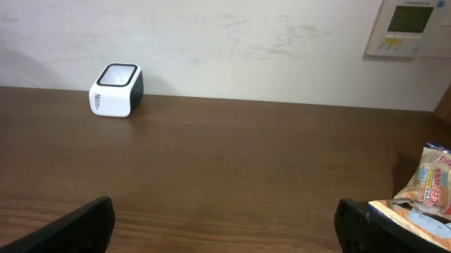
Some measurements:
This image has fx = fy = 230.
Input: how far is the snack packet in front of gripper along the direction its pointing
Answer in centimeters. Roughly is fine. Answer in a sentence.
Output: That'd be 14 cm.
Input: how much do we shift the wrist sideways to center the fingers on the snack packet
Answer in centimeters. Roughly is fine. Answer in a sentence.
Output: That's 24 cm right.
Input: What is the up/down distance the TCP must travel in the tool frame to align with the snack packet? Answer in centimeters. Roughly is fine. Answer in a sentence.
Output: Shift 14 cm down to line up.
